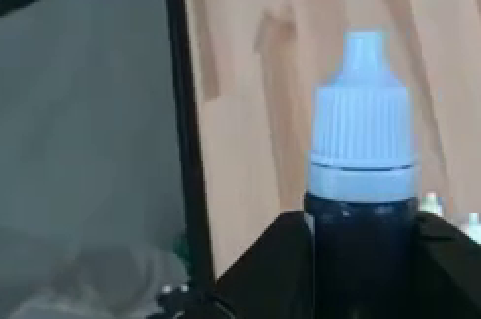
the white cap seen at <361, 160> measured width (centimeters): 1.4
